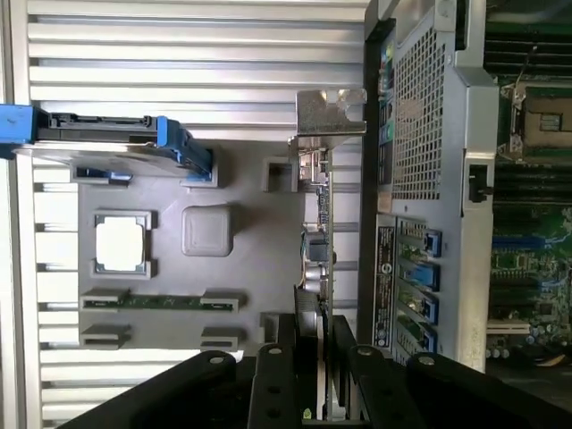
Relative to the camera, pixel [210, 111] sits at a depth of 34.5 centimeters.
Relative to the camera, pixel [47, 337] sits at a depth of 35.2 centimeters.
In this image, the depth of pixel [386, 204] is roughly 30.9 centimeters.
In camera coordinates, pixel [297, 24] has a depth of 34.0 centimeters.
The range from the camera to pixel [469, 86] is 17.9 centimeters.
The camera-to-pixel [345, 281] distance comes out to 35.6 centimeters.
